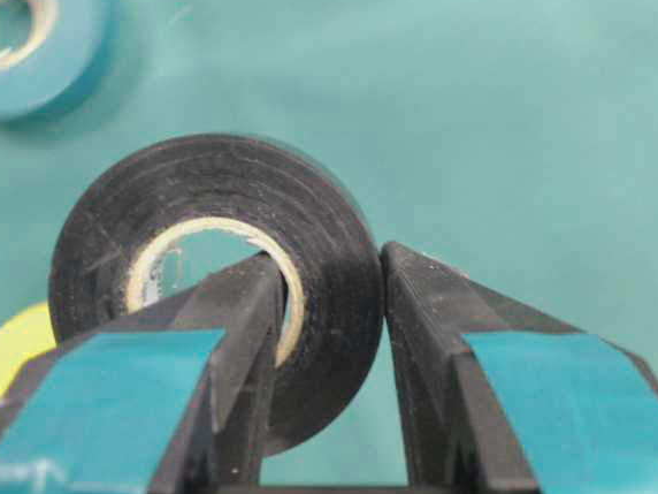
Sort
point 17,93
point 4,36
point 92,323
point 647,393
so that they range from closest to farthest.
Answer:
point 647,393
point 92,323
point 17,93
point 4,36

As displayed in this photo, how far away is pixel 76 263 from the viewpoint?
133 mm

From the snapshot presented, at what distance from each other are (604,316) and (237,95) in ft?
0.568

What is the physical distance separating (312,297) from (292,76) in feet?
0.452

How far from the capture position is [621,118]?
0.248 m

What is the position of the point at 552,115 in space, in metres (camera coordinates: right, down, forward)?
(0.076, -0.044, 0.249)

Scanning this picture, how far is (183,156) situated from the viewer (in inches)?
5.13

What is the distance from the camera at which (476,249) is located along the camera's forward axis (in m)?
0.249

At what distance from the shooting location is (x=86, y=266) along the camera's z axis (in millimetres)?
133

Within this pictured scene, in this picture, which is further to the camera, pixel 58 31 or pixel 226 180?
pixel 58 31

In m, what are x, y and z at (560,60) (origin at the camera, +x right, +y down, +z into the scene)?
(0.079, -0.063, 0.249)

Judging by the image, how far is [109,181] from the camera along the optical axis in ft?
0.430

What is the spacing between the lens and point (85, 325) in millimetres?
112

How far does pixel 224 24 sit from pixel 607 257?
154 mm

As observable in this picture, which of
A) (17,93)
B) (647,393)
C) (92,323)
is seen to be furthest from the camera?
(17,93)

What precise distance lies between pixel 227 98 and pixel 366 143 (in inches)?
2.02

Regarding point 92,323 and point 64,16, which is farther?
point 64,16

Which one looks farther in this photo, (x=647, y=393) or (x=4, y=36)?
(x=4, y=36)

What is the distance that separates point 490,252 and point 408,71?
0.223ft

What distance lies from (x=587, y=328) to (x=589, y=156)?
0.155 metres

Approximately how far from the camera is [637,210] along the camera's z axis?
24.6 cm

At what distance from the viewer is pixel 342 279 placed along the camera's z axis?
135 millimetres

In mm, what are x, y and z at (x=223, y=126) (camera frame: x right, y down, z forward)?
(-37, -42, 255)
